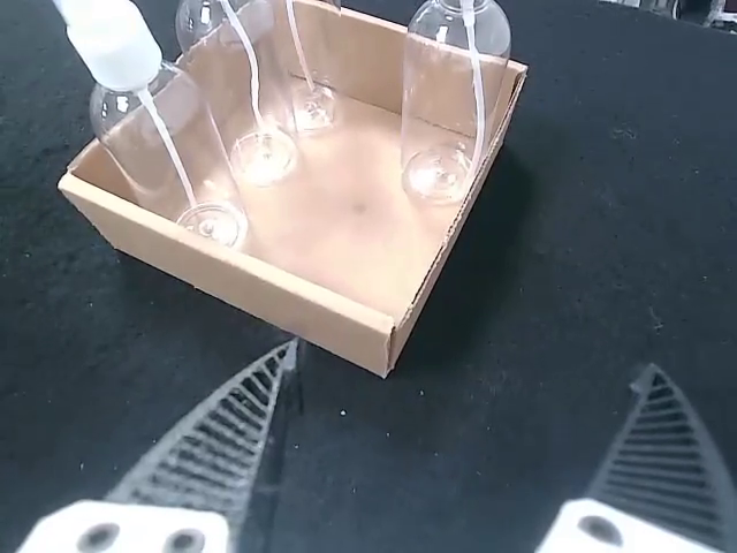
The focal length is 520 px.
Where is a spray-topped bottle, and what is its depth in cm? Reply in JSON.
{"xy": [150, 112], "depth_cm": 18.1}
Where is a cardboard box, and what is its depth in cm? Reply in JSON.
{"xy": [341, 265], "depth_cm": 25.3}
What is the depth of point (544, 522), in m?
0.198
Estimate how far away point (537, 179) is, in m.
0.275
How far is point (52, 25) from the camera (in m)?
0.348
